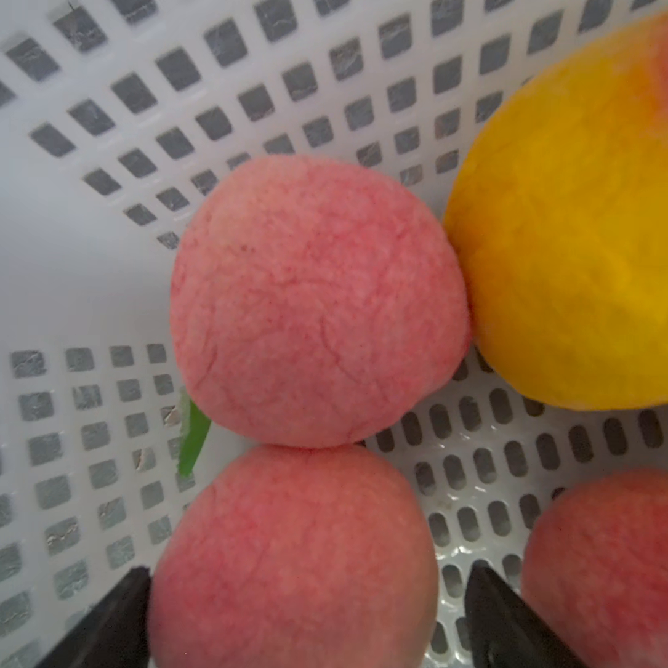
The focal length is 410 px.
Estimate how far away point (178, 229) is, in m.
0.125
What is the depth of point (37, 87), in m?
0.079
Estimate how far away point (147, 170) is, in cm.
10.3
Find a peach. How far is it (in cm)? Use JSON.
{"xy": [298, 591], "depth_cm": 7.7}
